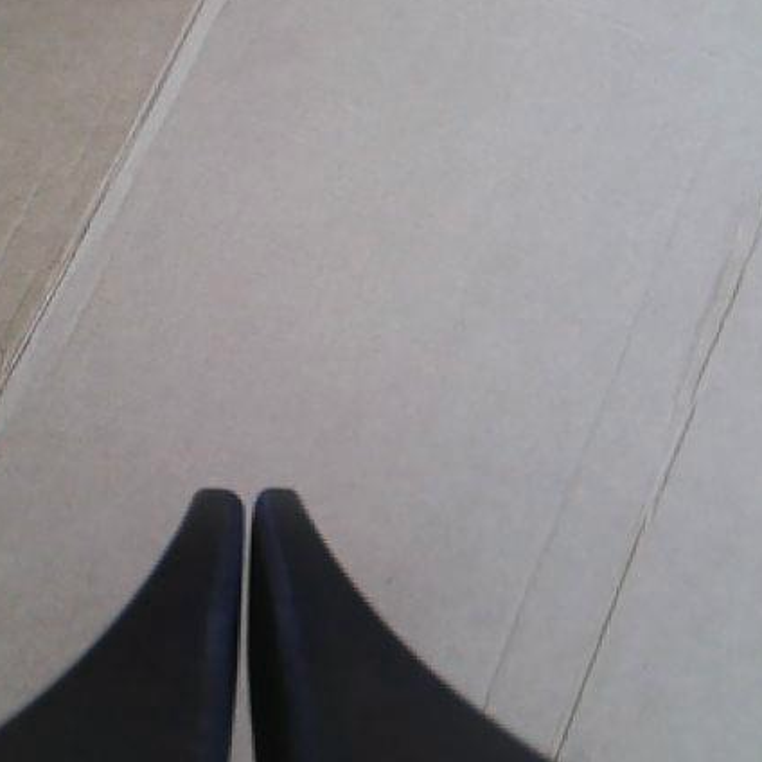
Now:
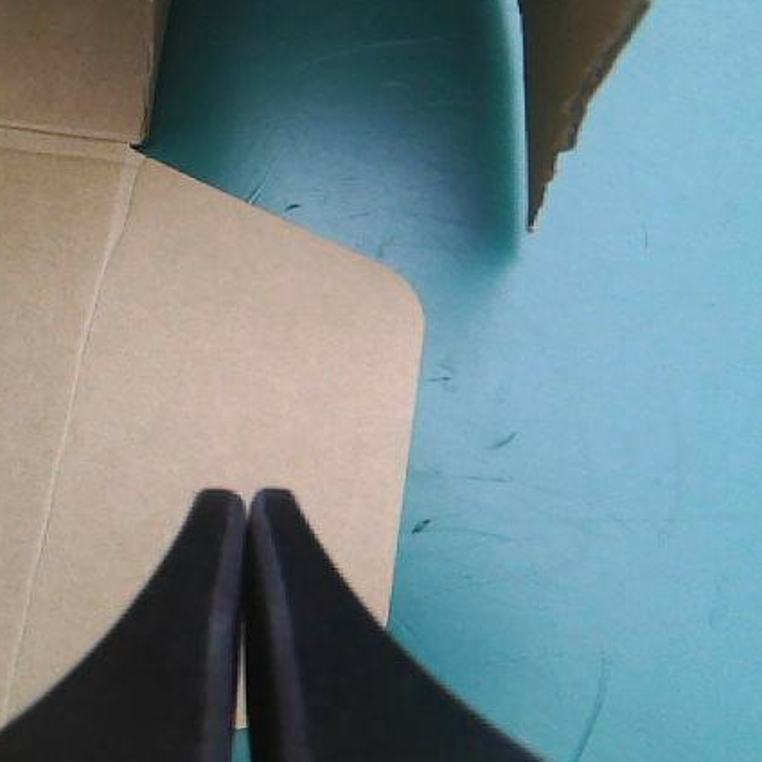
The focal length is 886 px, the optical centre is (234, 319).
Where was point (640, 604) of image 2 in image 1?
out of view
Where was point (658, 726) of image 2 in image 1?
out of view
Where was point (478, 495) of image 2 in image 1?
out of view
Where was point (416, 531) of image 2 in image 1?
out of view
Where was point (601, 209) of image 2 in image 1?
out of view
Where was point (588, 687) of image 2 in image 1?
out of view
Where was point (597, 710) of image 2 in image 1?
out of view
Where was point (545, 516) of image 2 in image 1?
out of view
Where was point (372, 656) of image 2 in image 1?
on the gripper
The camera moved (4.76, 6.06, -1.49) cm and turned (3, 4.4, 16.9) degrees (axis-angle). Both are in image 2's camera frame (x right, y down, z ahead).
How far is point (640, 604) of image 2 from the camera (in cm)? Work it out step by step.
Match in image 1: out of view, so can't triangulate
Depth by eye ≈ 23.1 cm
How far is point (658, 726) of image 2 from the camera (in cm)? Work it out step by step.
Match in image 1: out of view, so can't triangulate
Depth by eye ≈ 22.4 cm
